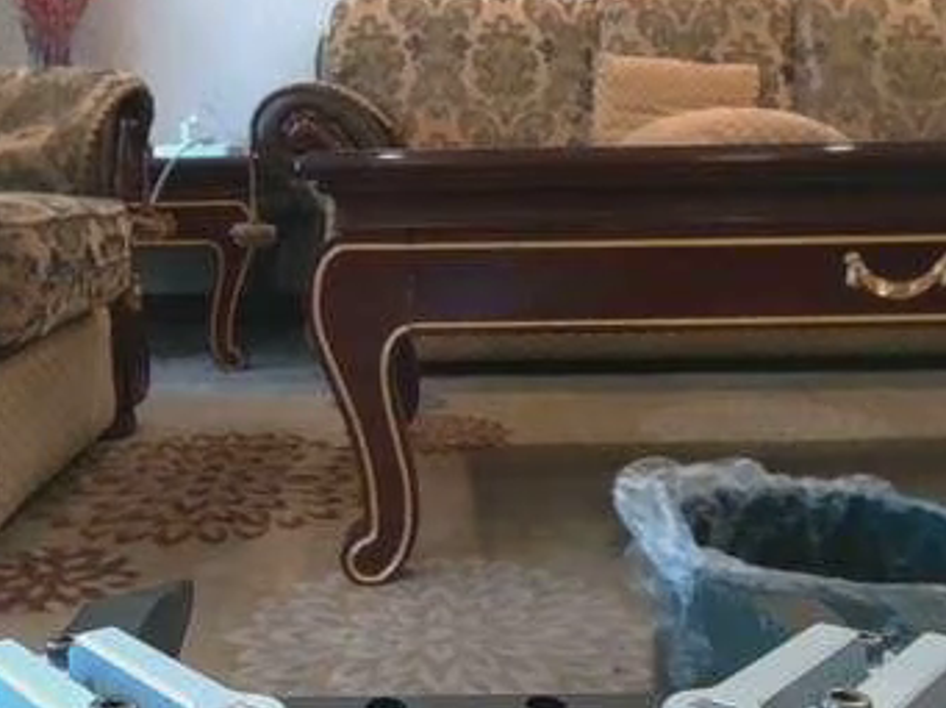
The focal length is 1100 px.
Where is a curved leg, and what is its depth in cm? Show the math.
Location: (359, 306)
Edges: (351, 258), (379, 581)
Span in the image = √((379 − 351)² + (581 − 258)²) = 324 px
True span ≈ 39.3 cm
Depth = focal length × true span / span in the image = 1100 × 39.3 / 324 = 133.4 cm
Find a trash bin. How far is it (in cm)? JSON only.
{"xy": [864, 551], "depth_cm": 79.5}
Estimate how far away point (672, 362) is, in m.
2.506
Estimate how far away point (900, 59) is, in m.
2.931
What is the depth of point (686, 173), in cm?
120.6
